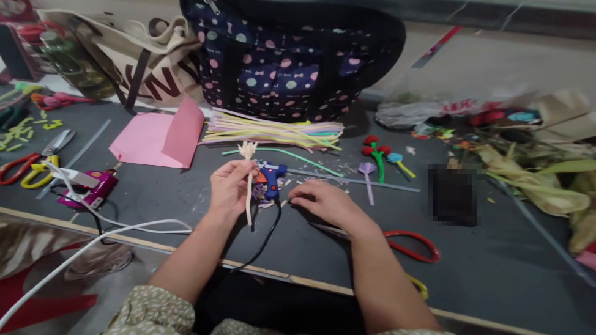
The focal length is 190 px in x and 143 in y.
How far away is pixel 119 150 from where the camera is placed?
0.373m

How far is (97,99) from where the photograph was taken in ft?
1.480

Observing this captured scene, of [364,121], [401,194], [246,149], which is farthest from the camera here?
[364,121]

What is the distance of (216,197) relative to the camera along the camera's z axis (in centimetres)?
27.4

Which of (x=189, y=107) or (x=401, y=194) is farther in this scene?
(x=401, y=194)

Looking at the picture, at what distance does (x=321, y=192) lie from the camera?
0.326m

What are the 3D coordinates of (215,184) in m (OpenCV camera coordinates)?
(-0.128, 0.034, 0.283)

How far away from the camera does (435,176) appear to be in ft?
1.620

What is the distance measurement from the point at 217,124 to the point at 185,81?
17.9 cm

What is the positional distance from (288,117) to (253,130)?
0.113m

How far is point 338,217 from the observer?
1.011 ft

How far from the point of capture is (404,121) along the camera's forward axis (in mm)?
575

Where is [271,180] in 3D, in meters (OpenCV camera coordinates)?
(-0.055, 0.035, 0.396)

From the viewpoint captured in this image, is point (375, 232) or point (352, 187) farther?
point (352, 187)

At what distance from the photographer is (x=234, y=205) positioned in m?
0.283

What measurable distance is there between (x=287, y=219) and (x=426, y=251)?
10.21 inches

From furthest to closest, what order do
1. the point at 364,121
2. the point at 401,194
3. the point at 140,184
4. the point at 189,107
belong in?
1. the point at 364,121
2. the point at 401,194
3. the point at 189,107
4. the point at 140,184

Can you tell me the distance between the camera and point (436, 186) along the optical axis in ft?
1.614

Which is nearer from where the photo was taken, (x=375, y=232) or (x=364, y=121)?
(x=375, y=232)

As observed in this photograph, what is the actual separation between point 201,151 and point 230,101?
18.0 cm

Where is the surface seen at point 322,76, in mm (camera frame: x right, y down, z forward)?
(40, -228, 411)

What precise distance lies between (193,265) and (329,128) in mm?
456

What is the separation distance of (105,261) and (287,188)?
0.918m
